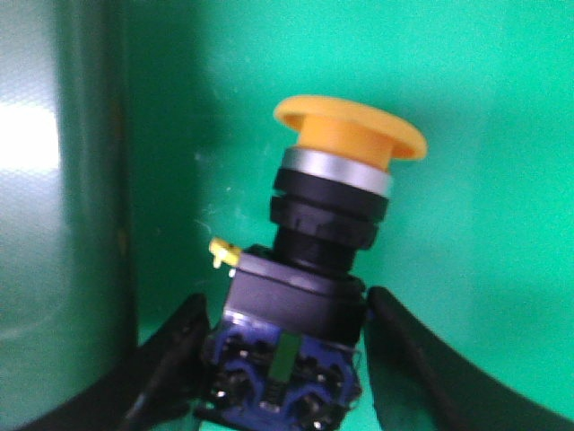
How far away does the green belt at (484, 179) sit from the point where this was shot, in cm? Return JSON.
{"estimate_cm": 15.2}
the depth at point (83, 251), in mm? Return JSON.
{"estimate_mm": 94}
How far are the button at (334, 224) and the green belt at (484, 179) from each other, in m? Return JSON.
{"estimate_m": 0.080}
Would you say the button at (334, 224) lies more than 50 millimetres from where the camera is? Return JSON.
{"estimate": true}
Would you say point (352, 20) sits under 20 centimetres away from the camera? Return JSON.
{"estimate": true}
